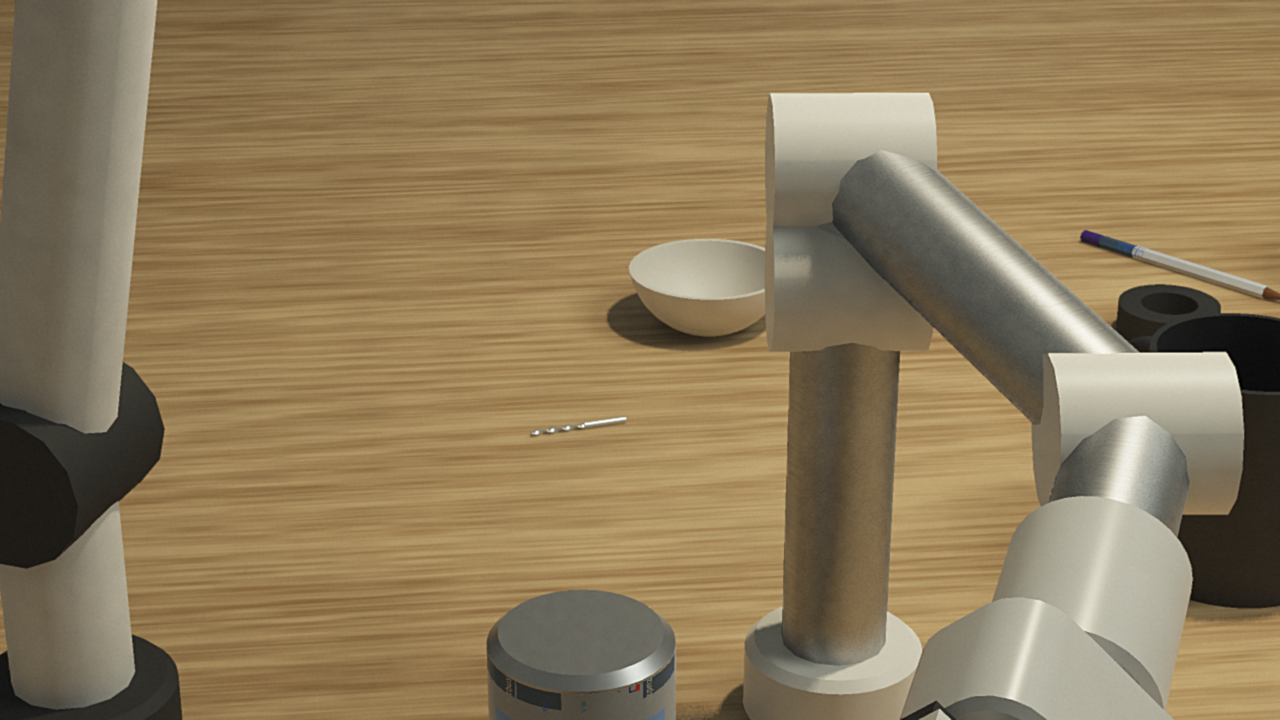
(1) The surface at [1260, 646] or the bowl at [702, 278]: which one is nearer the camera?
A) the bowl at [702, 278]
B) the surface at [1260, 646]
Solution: B
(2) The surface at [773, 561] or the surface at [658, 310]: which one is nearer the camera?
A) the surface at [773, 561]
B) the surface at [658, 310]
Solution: A
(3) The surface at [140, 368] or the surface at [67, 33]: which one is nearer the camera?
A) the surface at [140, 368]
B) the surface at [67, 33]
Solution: B
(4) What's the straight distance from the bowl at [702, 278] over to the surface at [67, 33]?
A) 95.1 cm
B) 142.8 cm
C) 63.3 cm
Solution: C
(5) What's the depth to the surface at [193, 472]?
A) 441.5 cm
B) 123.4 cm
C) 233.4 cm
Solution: B
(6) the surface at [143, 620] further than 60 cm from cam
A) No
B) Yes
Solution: B
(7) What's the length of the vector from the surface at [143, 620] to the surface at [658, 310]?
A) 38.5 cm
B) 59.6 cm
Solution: A
